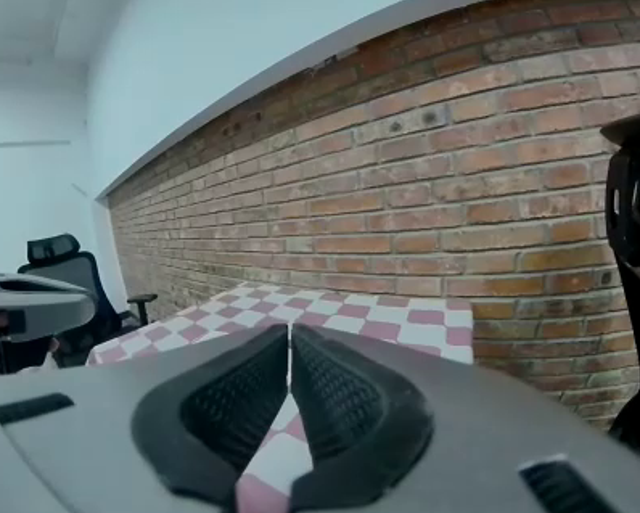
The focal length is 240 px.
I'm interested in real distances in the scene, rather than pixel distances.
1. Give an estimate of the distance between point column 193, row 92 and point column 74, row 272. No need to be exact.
around 1364 mm
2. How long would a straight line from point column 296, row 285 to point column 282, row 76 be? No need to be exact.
around 676 mm
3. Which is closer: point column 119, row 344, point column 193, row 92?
point column 119, row 344
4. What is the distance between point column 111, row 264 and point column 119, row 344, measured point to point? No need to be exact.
around 2459 mm
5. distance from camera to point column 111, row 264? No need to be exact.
around 2209 mm
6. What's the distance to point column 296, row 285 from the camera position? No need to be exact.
around 853 mm
